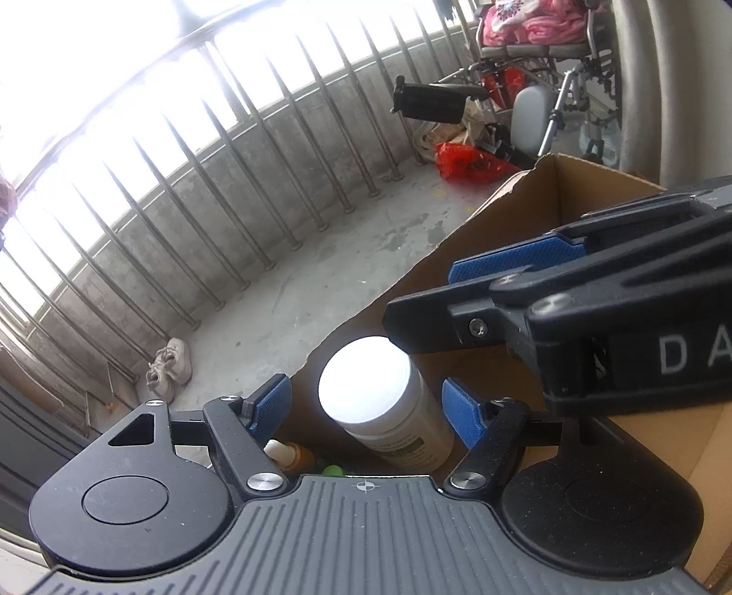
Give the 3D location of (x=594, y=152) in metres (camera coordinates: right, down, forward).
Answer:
(0.707, -0.471, 0.828)

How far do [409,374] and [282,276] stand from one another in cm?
121.4

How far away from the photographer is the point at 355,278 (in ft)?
3.711

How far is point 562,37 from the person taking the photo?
64.3 centimetres

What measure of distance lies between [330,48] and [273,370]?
47.90 inches

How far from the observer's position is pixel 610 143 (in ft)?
2.714

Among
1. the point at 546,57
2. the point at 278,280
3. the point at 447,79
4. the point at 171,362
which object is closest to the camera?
the point at 546,57

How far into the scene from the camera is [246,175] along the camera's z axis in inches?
46.91

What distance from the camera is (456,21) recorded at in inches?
46.49

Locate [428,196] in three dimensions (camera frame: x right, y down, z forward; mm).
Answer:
(233, -420, 1292)

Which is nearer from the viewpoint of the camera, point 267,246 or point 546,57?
point 546,57

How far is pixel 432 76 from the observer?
1297 mm

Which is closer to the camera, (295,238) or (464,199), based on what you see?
(464,199)

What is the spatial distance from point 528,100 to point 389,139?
76.4 cm

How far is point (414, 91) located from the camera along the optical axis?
2.626 feet

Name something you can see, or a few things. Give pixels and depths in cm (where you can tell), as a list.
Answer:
- white-lidded jar (366, 385): 15.7 cm
- open cardboard box (539, 201): 22.1 cm
- dropper bottle (288, 455): 17.6 cm
- green-capped bottle (332, 471)

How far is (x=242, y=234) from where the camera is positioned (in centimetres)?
128.4

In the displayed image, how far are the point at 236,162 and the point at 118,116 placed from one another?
20.03 inches
